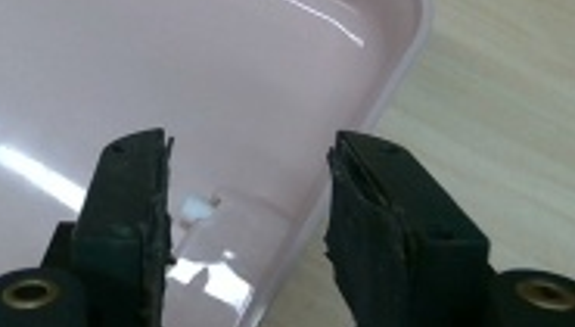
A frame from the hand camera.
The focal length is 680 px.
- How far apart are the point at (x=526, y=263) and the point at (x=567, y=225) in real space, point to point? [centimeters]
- 2.1 centimeters
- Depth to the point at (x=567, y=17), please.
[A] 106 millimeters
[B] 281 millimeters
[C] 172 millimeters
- B
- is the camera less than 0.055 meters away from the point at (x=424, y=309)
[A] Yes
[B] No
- B
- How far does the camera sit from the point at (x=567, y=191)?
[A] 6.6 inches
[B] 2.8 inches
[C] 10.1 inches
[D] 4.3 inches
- C
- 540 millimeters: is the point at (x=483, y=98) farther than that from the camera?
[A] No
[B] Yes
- A
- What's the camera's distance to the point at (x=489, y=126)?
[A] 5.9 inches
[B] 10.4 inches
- B
